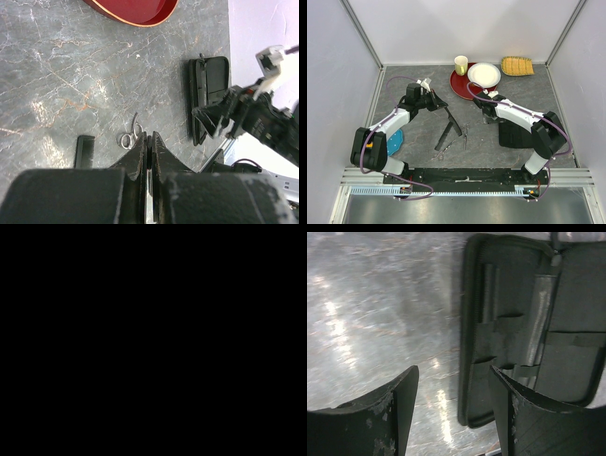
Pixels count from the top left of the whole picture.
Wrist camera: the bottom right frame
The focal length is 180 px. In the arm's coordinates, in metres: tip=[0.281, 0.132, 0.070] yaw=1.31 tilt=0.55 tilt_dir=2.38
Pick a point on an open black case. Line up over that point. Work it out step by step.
Open black case: pixel (531, 325)
Spot straight below the gripper: (438, 343)
Gap right in the picture ≈ 0.113 m
Gap up in the picture ≈ 0.014 m
Picture right, in the arm's axes = (cos(yaw), sin(yaw)) = (cos(1.31), sin(1.31)) = (0.258, 0.966)
Picture up, in the arm's axes = (-sin(yaw), cos(yaw)) = (-0.966, 0.258)
Move = gap right · picture right + gap up · picture up = 0.113 · (0.258, 0.966) + 0.014 · (-0.966, 0.258) = (0.016, 0.113) m
Target = tip + move = (0.281, 0.132) + (0.016, 0.113) = (0.297, 0.245) m
Length of the move = √(0.016² + 0.113²) = 0.114 m
Lined up before the move (within 0.02 m)? 0.114 ≥ 0.02, so no
